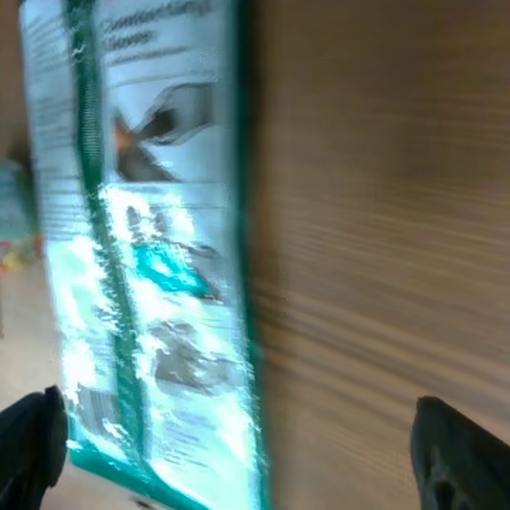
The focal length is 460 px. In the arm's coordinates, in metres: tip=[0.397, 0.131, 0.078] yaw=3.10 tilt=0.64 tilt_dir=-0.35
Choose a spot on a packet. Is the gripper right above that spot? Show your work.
Packet: pixel (132, 61)
Spot straight below the gripper: (369, 303)
Offset right in the picture ≈ -0.095 m
Offset up in the picture ≈ 0.086 m
Picture right, in the arm's axes = (cos(yaw), sin(yaw)) = (cos(3.10), sin(3.10)) = (-0.999, 0.042)
Picture up, in the arm's axes = (-sin(yaw), cos(yaw)) = (-0.042, -0.999)
Move = offset right · picture right + offset up · picture up = -0.095 · (-0.999, 0.042) + 0.086 · (-0.042, -0.999) = (0.091, -0.090) m
New position = tip + move = (0.397, 0.131) + (0.091, -0.090) = (0.488, 0.041) m
Distance to move = √(0.091² + (-0.090)²) = 0.128 m
Lined up (within 0.02 m)? 0.128 ≥ 0.02, so no
